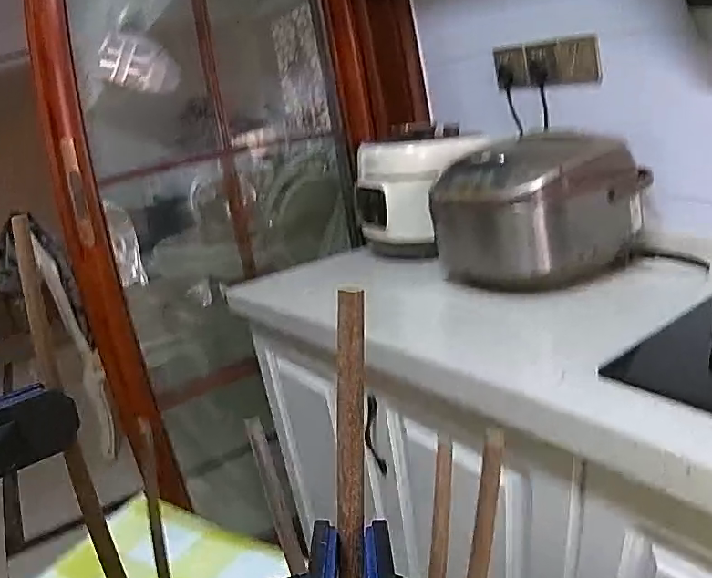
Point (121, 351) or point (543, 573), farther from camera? Point (121, 351).
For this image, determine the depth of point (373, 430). 0.80 m.
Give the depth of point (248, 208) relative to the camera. 1.28 m.
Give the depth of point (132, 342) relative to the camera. 1.10 m.
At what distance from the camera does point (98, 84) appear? 1.03 m.
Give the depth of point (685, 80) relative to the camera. 0.79 m.
